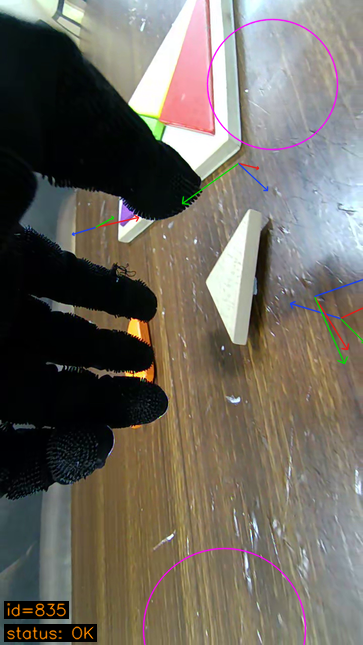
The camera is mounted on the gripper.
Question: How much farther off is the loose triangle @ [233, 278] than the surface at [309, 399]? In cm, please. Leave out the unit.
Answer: 2.8

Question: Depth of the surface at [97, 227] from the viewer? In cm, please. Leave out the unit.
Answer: 42.0

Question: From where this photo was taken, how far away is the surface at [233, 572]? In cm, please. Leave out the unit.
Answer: 13.9

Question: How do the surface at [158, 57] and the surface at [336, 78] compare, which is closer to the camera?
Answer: surface at [336, 78]

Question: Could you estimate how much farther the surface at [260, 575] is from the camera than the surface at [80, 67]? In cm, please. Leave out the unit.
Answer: 7.1

